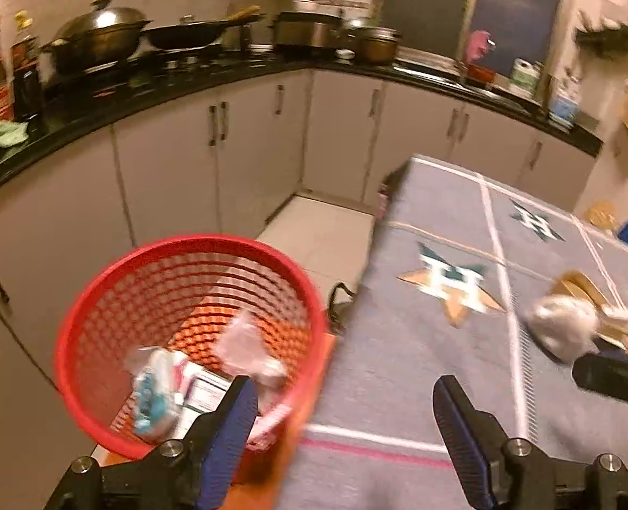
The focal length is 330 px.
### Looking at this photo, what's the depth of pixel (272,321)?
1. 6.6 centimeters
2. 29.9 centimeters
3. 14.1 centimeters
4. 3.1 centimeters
2

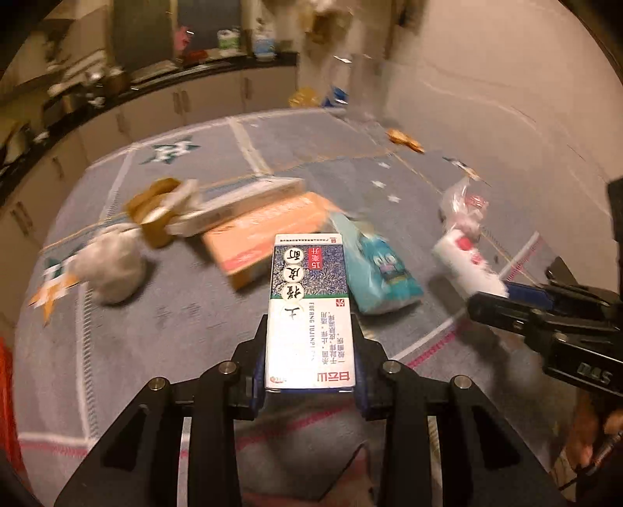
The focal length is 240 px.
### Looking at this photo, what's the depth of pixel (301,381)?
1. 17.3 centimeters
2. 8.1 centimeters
2

